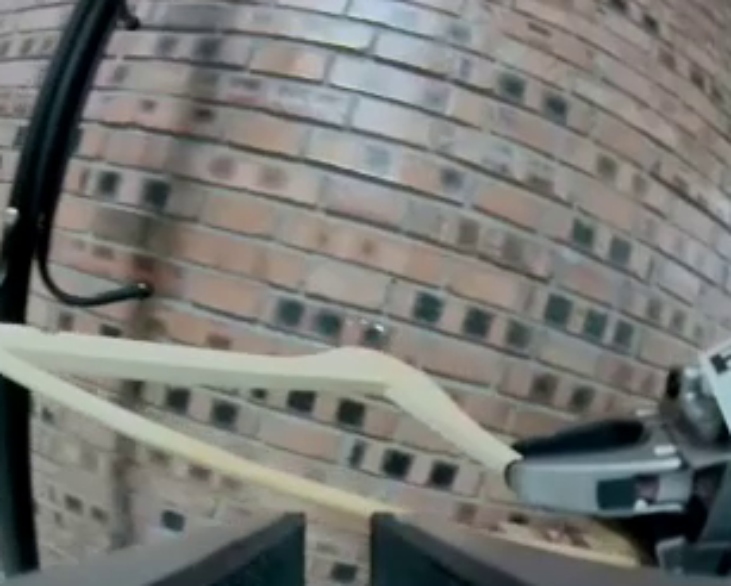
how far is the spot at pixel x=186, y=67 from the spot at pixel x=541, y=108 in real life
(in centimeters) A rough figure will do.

54 centimeters

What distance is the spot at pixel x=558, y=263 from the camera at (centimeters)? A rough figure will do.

52 centimeters

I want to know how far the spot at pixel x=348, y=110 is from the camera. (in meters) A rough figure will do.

0.50 meters

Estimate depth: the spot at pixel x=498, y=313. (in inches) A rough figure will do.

20 inches

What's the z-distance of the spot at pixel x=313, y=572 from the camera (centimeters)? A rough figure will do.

51 centimeters

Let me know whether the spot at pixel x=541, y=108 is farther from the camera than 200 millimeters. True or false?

true

